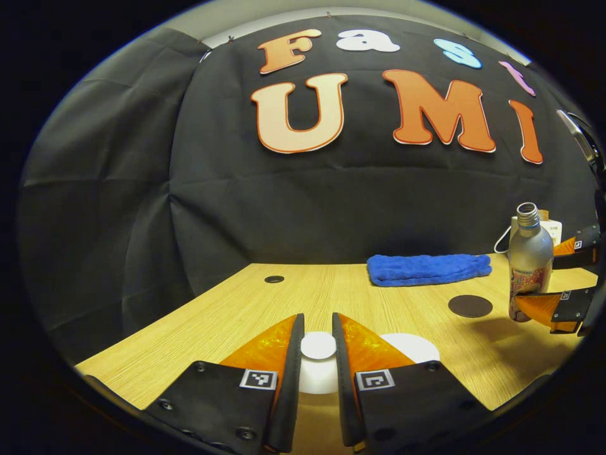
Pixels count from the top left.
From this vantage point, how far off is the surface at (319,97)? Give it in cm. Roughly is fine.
Maybe 50 cm.
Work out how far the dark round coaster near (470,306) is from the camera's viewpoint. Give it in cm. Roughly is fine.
Looks like 26 cm.
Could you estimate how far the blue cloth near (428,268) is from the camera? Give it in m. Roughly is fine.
Somewhere near 0.44 m.
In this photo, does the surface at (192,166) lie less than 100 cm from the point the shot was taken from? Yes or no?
Yes.
